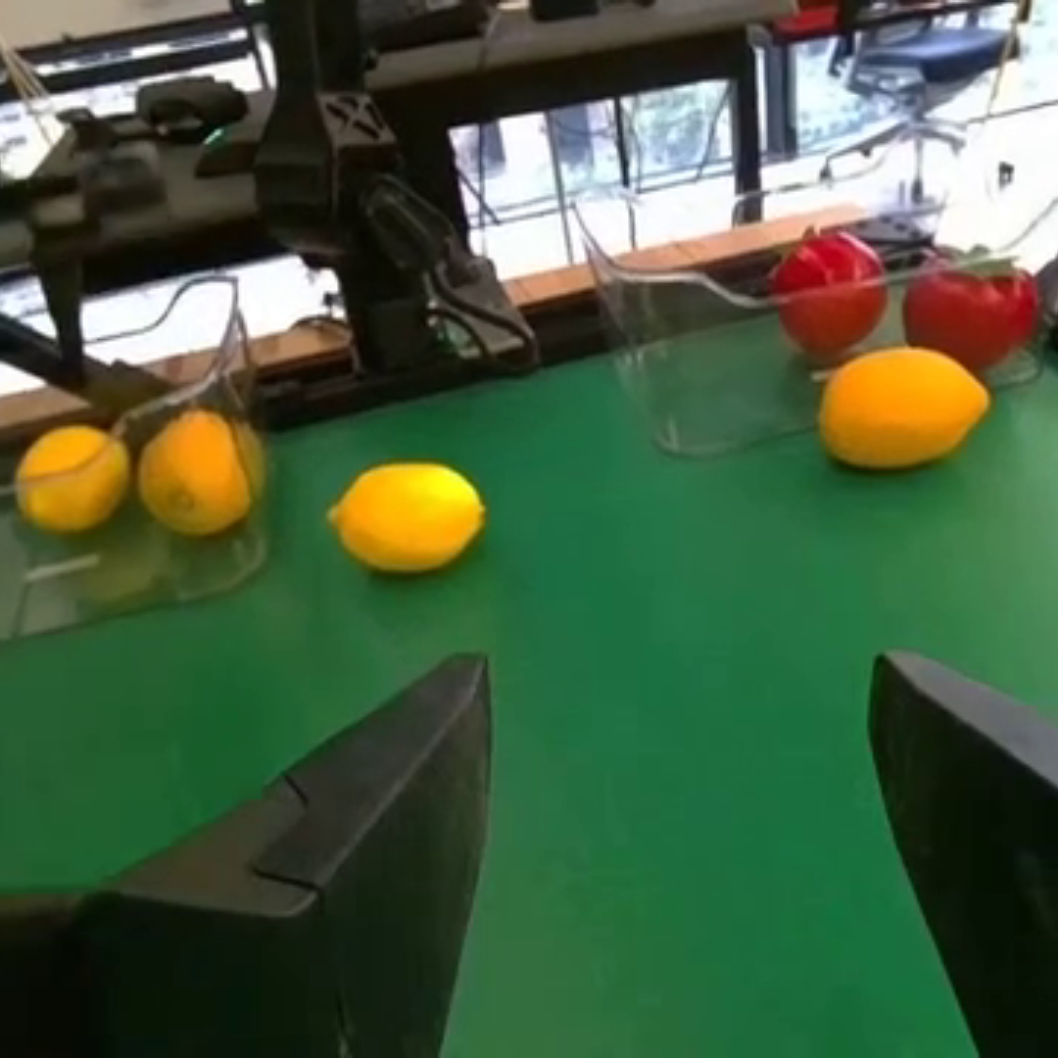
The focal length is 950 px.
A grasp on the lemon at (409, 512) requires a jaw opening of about 5.9 centimetres.
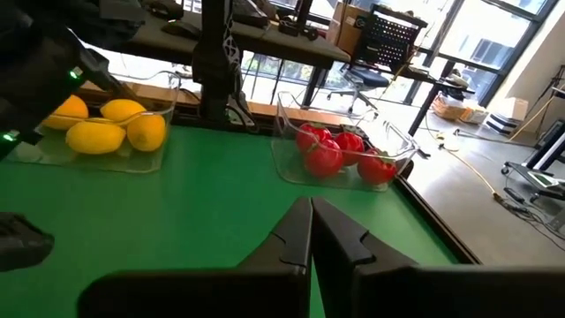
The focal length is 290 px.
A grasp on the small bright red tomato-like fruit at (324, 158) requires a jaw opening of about 6.7 centimetres.
